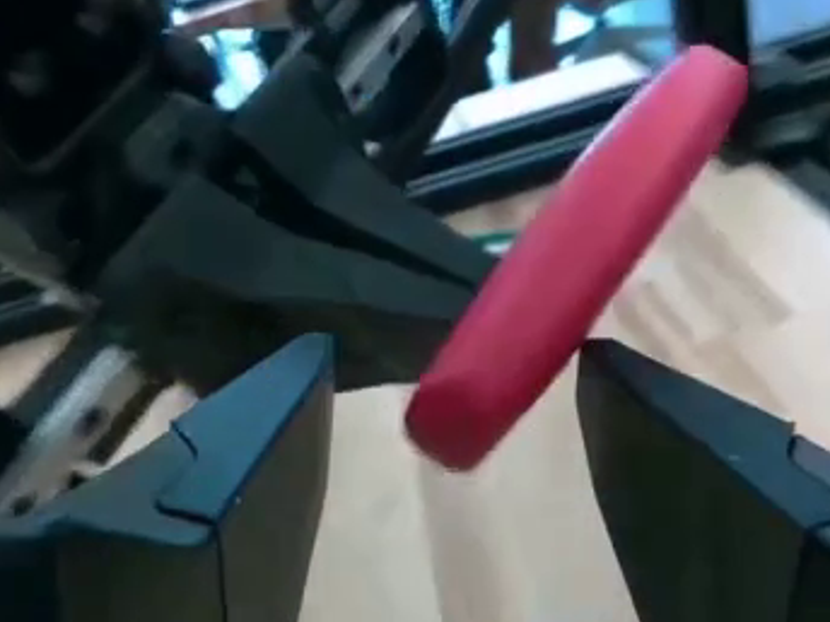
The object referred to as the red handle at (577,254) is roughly 6.7 cm long.
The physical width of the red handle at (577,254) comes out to 1.3 cm.
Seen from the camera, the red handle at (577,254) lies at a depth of 9.6 cm.
